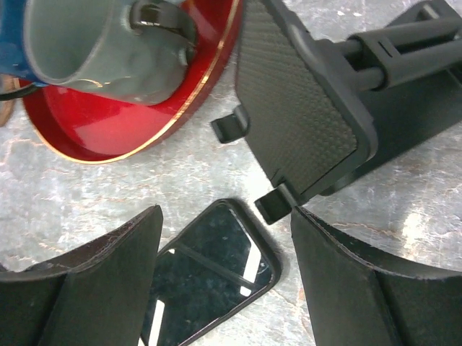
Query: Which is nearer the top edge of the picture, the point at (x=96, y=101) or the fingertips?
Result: The point at (x=96, y=101)
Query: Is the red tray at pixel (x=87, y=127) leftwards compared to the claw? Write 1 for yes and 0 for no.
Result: 1
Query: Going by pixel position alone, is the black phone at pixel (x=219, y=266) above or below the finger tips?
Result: Below
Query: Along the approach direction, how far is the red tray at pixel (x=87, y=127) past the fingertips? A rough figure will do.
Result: Approx. 15 centimetres
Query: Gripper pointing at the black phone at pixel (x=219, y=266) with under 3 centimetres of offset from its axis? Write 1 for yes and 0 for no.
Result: 0
